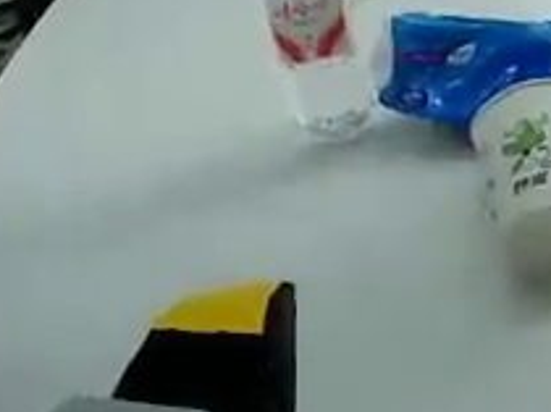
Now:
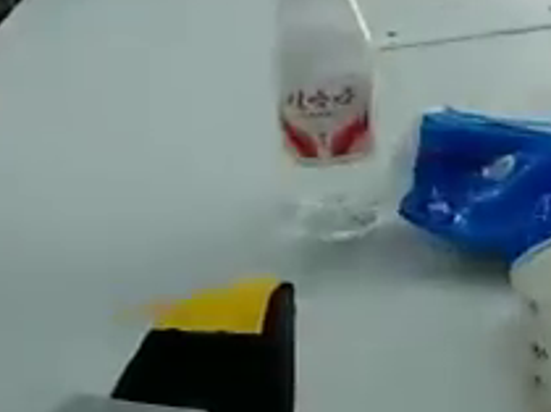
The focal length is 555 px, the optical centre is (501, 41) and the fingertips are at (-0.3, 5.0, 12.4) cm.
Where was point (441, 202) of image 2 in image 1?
[416, 92]
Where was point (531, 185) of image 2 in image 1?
[490, 66]
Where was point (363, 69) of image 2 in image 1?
out of view
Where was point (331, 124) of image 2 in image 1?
[314, 30]
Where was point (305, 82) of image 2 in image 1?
out of view
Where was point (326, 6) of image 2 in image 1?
out of view
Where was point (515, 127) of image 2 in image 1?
[473, 20]
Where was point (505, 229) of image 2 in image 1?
[470, 105]
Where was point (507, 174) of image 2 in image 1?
[469, 59]
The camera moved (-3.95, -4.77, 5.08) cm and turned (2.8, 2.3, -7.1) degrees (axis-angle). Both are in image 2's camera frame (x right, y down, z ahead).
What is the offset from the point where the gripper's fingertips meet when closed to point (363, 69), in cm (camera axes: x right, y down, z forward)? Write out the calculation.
Same point in image 1: out of view, so can't triangulate
Depth ≈ 26.3 cm
Right of the camera ≈ -6.7 cm
Down from the camera ≈ 1.4 cm
From the fingertips = (right, down, depth) - fingertips = (-6.7, 1.4, 26.3) - (-0.3, 5.0, 12.4) = (-6.4, -3.6, 13.9) cm
If I closed now, would that point be between the fingertips? no
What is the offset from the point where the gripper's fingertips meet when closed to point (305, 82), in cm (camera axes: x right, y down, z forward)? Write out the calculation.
Same point in image 1: out of view, so can't triangulate
Depth ≈ 24.9 cm
Right of the camera ≈ -9.2 cm
Down from the camera ≈ 1.9 cm
From the fingertips = (right, down, depth) - fingertips = (-9.2, 1.9, 24.9) - (-0.3, 5.0, 12.4) = (-8.9, -3.1, 12.5) cm
If I closed now, would that point be between the fingertips? no
